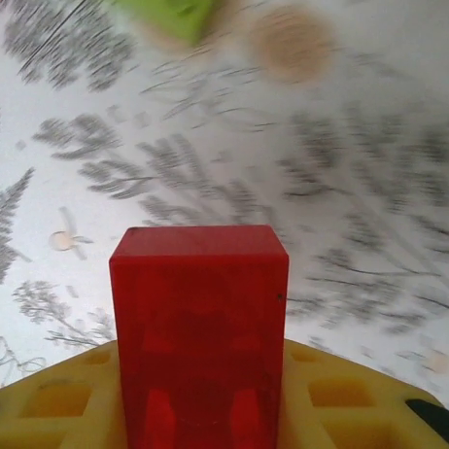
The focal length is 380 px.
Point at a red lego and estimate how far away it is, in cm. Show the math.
Pixel: (199, 293)
Edge pixels: (118, 337), (283, 337)
Size in the image = 283 − 118 = 165 px
True size ≈ 2.9 cm
Distance = focal length × true size / size in the image = 380 × 2.9 / 165 = 6.7 cm
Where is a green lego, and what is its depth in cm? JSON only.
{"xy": [180, 7], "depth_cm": 12.0}
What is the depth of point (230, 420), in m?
0.069
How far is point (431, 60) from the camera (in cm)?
13.8
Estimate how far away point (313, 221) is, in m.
0.148
